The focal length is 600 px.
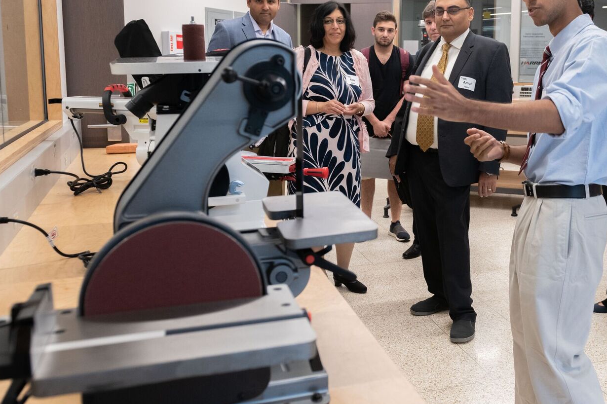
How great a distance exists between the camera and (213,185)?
1505 millimetres

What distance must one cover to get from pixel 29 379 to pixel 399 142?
8.65 ft

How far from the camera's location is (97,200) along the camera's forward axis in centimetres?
247

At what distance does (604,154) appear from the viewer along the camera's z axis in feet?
5.40

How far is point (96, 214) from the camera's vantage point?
7.33 ft

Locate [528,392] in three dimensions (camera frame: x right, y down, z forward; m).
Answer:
(0.69, 0.58, 1.84)

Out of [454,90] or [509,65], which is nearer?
[454,90]

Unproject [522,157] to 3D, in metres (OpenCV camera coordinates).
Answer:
(0.72, -0.15, 1.97)

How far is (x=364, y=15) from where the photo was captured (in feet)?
30.9

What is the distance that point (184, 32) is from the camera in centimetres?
141

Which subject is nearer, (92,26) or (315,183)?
(315,183)

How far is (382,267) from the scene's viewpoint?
398cm

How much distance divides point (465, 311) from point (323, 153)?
107 cm

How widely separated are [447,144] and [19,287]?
74.3 inches

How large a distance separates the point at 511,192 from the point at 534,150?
158 inches

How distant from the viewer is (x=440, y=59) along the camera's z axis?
9.53 feet

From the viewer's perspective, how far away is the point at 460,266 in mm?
2895

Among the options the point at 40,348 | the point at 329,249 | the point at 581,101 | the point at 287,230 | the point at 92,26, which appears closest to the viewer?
the point at 40,348

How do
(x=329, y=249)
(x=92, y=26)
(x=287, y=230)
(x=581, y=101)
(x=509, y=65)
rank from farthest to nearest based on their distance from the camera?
(x=92, y=26) → (x=509, y=65) → (x=581, y=101) → (x=329, y=249) → (x=287, y=230)

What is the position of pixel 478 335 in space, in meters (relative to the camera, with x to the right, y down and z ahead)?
(0.86, 0.65, 2.95)

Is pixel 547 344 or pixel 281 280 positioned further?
pixel 547 344

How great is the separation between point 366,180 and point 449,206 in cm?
169

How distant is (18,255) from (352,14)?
840cm
